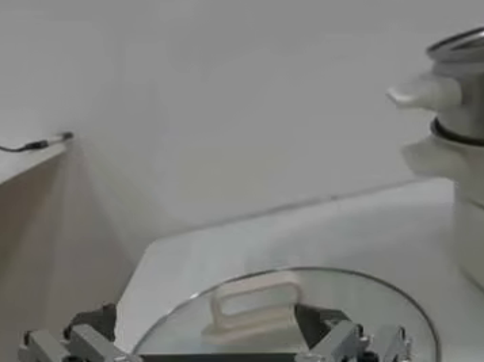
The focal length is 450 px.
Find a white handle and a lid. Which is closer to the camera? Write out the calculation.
White handle: at (430, 91), depth ≈ 35.6 cm
Lid: at (237, 317), depth ≈ 41.4 cm
Compare the depths: 35.6 < 41.4
Answer: white handle
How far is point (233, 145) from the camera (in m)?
0.731
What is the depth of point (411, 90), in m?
0.371
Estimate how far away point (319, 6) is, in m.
0.648
